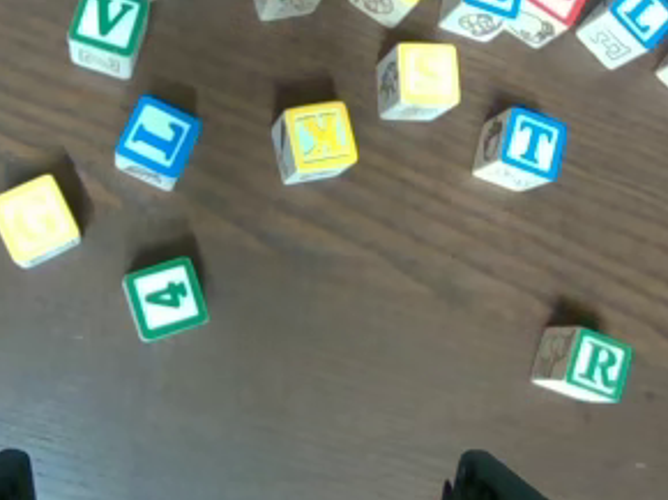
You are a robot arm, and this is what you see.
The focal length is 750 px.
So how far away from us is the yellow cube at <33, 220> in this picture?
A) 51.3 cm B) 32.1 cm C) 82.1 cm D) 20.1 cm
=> B
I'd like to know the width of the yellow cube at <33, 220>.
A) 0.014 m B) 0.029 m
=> B
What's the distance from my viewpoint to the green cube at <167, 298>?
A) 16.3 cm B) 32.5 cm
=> B
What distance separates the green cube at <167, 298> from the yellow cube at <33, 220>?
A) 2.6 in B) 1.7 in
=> A
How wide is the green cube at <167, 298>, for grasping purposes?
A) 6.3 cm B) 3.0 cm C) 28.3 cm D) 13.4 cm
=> B
